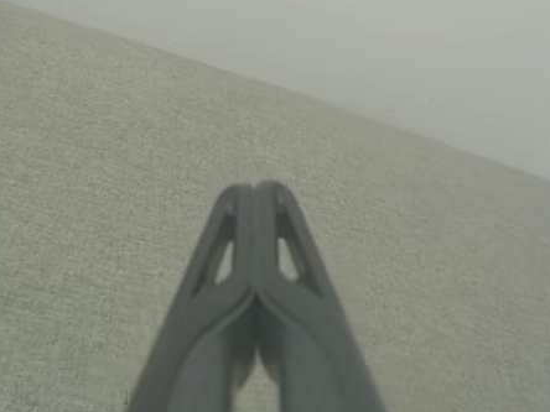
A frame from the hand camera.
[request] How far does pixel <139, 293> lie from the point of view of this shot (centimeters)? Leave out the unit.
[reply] 25.0
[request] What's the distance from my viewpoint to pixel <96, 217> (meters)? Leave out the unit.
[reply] 0.273
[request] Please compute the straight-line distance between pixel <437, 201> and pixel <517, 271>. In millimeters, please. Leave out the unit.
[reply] 67
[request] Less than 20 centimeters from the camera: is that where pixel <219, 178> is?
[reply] no
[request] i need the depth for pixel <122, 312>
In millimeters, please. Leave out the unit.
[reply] 240
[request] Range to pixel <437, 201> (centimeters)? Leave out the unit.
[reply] 40.6
